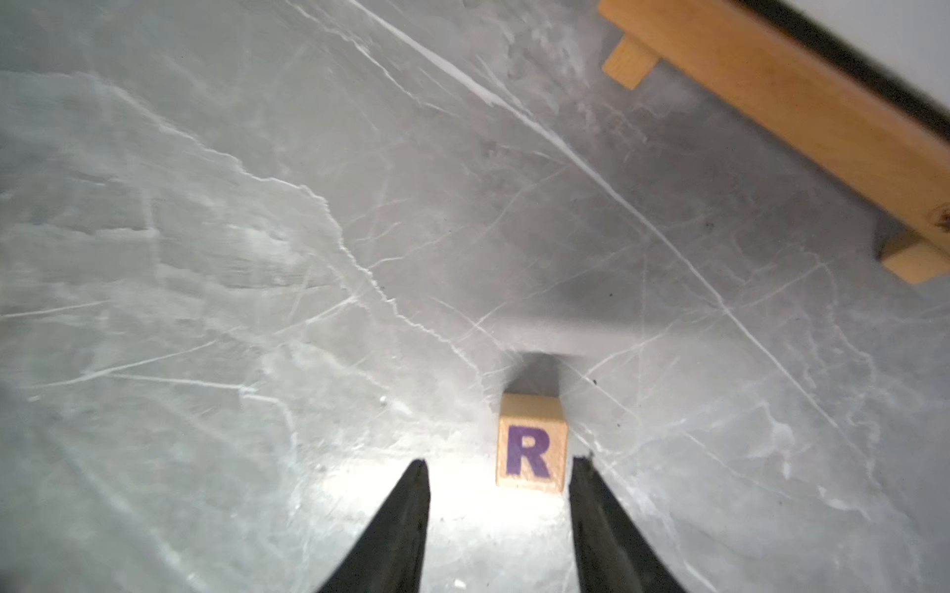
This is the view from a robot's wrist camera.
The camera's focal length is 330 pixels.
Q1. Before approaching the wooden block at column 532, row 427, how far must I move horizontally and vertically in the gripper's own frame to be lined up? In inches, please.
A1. The gripper should go 0.7 in right and 1.0 in down.

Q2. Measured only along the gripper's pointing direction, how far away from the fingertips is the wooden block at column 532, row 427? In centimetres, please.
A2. 4.0 cm along the approach axis.

